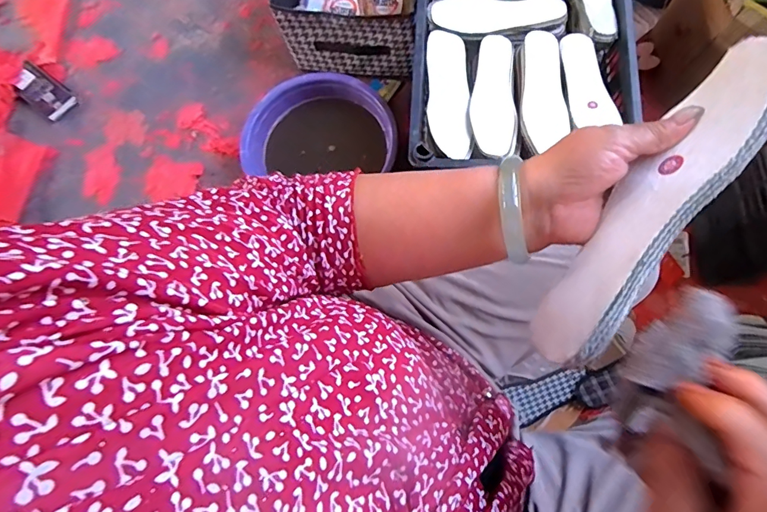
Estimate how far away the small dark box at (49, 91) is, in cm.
100.8
